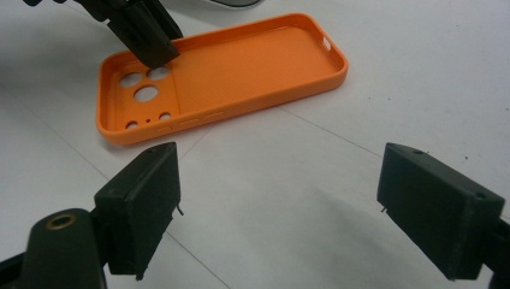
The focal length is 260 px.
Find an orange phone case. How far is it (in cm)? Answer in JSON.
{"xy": [250, 66], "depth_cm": 17.9}
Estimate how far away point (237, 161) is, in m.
0.141
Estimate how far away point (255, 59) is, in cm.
18.3
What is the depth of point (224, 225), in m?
0.122
